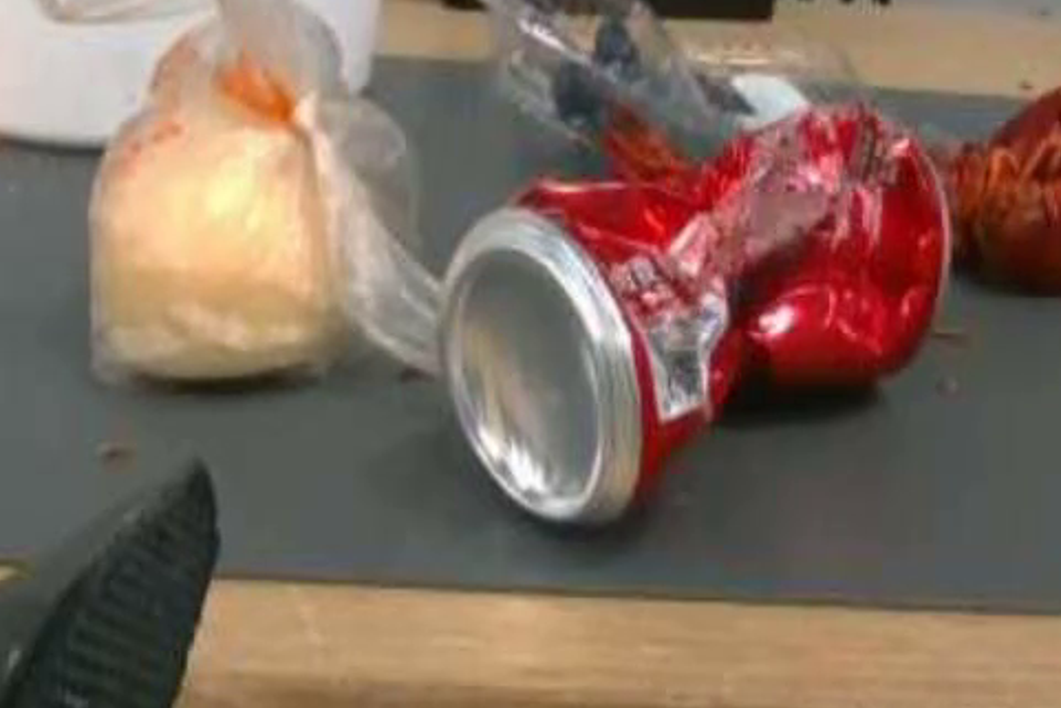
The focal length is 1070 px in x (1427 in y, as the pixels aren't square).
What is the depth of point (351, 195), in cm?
27.9
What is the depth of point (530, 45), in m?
0.410
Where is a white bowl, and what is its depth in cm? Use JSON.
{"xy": [25, 78], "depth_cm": 40.3}
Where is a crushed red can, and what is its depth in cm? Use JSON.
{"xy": [781, 265], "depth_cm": 25.4}
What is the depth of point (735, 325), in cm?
23.8
